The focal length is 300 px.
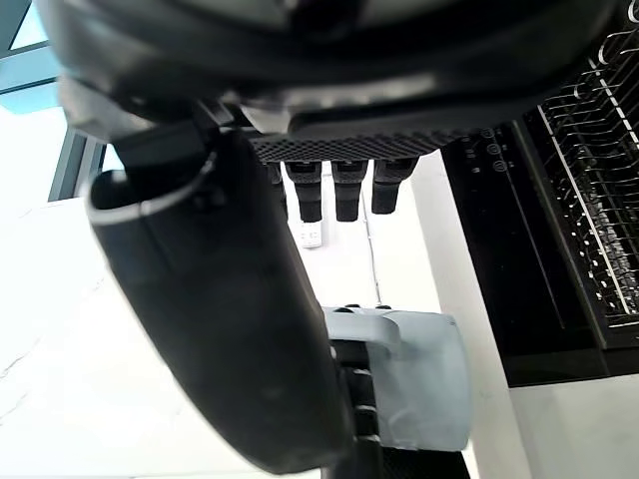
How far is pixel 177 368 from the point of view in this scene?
0.206 feet

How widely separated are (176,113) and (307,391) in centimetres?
6.6

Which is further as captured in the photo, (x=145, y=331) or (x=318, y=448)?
(x=318, y=448)

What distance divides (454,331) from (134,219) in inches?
6.41

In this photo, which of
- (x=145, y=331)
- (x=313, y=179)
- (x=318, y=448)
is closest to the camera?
(x=145, y=331)

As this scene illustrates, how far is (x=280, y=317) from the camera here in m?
0.062

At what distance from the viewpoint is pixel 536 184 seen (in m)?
0.378

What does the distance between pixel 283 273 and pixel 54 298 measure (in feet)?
3.166

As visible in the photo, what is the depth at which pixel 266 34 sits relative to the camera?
0.123ft

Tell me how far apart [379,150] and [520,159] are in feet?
1.341

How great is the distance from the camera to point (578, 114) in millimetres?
459

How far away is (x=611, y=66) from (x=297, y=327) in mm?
650

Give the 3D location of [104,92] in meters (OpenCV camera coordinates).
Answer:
(-0.034, -0.024, 0.047)

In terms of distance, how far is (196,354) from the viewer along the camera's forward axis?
61 millimetres

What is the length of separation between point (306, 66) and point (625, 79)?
2.095 ft

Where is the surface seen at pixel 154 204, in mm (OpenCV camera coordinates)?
(-27, -6, 49)

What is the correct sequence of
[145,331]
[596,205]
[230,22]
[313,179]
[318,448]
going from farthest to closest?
[596,205], [313,179], [318,448], [145,331], [230,22]

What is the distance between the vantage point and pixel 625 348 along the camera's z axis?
0.305 m

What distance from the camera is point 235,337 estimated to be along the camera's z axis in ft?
0.198

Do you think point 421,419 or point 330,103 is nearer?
point 330,103

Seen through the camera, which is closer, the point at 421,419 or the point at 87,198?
the point at 87,198

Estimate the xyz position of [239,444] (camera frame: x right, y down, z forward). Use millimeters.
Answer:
(-21, 51, 77)

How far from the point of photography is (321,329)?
7.5 cm
